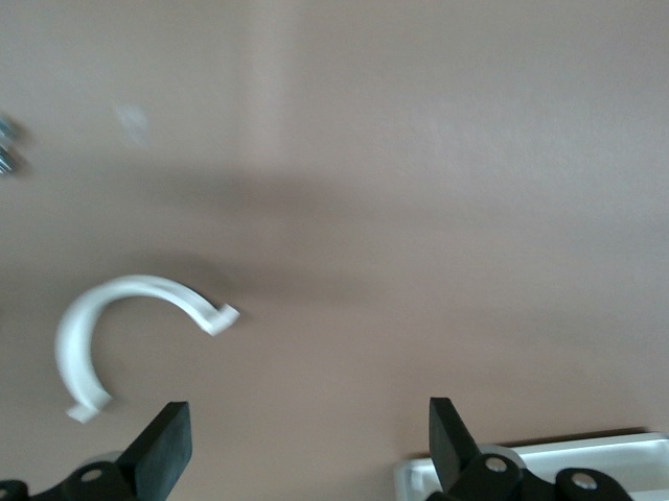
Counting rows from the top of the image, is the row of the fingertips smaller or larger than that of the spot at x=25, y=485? smaller
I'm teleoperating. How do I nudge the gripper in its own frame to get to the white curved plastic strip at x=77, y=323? 24.1 cm to the left, 2.3 cm down, 22.2 cm forward
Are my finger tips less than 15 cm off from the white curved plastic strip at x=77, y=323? no
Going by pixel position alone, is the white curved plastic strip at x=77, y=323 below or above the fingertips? above
